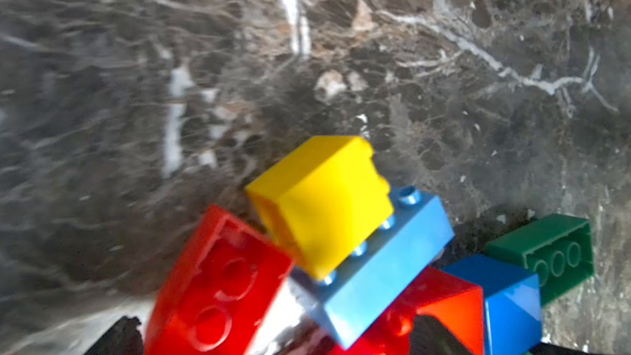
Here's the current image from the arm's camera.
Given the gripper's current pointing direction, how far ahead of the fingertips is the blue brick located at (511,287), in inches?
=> Looks like 2.0 inches.
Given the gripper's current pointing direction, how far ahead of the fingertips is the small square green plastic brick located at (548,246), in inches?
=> Looks like 3.2 inches.
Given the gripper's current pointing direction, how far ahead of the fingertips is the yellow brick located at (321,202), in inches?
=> Looks like 1.3 inches.
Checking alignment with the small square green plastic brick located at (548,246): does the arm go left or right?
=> My answer: right.
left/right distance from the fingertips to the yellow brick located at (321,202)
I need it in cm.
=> Estimate: 1.7 centimeters to the right.
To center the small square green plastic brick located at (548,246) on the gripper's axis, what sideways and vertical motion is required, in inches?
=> In the end effector's frame, pointing the fingers straight at the small square green plastic brick located at (548,246) calls for a shift of 6.1 inches to the right and 1.9 inches down.
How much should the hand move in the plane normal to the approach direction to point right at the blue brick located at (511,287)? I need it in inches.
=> The alignment correction needed for the blue brick located at (511,287) in the tool frame is 4.4 inches to the right and 1.7 inches down.
